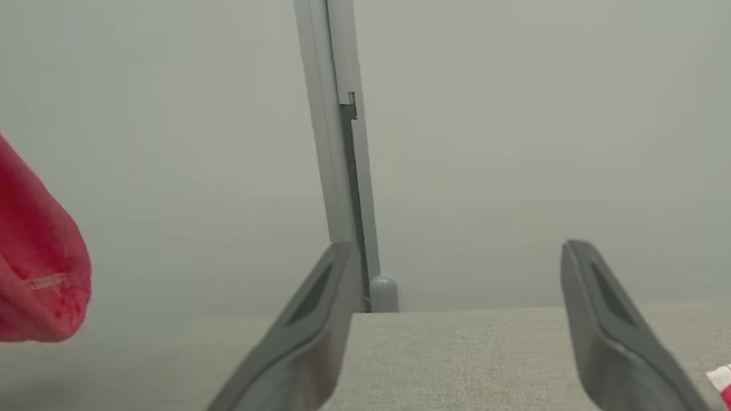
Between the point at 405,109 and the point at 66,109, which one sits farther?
the point at 66,109

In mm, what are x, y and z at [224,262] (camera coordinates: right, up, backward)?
(-195, -80, -752)

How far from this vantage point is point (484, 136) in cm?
63.0

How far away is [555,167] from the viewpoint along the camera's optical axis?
2.050 ft

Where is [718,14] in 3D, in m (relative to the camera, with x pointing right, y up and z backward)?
(0.414, 0.228, -0.527)

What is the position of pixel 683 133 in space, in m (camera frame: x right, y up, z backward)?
(0.402, 0.093, -0.577)

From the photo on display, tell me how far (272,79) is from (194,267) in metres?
0.297

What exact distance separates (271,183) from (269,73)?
0.470ft

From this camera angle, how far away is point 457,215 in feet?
2.209

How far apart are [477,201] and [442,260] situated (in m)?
0.102

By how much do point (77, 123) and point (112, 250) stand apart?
180mm

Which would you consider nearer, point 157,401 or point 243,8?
point 157,401

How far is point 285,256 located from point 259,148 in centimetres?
15.6

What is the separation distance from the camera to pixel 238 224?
72.8 centimetres

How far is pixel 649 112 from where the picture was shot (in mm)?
578

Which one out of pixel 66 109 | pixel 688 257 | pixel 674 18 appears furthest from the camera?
pixel 66 109

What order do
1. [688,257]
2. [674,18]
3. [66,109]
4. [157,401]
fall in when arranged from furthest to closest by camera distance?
[66,109], [688,257], [674,18], [157,401]

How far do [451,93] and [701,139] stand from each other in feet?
1.068

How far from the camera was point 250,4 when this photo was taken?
24.66 inches

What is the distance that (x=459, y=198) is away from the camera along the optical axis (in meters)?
0.664

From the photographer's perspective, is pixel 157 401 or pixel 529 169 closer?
pixel 157 401

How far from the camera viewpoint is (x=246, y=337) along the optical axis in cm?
39.0

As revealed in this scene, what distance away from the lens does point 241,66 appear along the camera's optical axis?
654 mm
